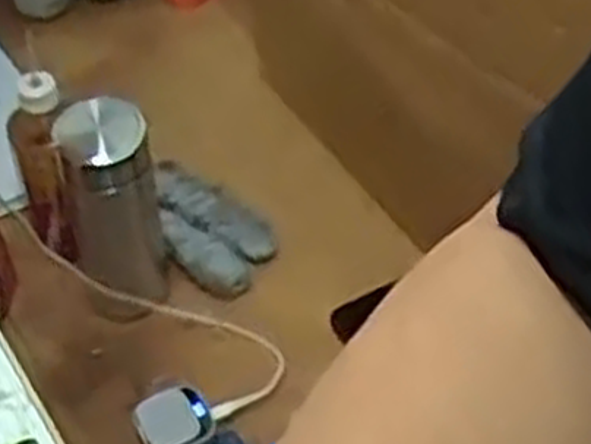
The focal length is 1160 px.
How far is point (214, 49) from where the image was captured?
3.774 feet

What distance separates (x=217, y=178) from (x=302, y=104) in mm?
127

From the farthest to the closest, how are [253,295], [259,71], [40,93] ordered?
[259,71]
[253,295]
[40,93]

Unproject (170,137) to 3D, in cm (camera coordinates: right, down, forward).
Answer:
(-11.7, -8.0, 108.2)

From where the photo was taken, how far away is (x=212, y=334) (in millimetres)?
994

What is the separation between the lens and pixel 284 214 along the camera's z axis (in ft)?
3.475

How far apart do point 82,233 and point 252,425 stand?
0.203 metres

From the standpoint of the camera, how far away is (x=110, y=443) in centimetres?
96.0

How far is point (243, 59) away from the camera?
1.151 metres

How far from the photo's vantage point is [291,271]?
3.382ft

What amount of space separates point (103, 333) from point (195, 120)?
0.234 m

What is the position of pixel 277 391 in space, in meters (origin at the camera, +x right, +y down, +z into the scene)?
(-0.015, 0.138, 0.944)

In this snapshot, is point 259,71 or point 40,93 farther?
point 259,71

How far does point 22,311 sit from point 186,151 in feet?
0.708

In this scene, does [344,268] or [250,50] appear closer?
[344,268]

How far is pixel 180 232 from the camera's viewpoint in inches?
40.19

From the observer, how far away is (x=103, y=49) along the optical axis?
115.3cm

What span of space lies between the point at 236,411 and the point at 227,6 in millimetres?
448

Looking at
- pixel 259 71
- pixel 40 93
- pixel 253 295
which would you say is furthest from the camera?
pixel 259 71

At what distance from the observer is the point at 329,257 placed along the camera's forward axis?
3.433 ft

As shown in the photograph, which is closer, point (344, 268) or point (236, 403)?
point (236, 403)

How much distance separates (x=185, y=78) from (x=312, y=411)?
842 millimetres

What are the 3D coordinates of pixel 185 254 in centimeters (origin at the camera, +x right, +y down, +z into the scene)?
(-9.7, 2.8, 101.1)
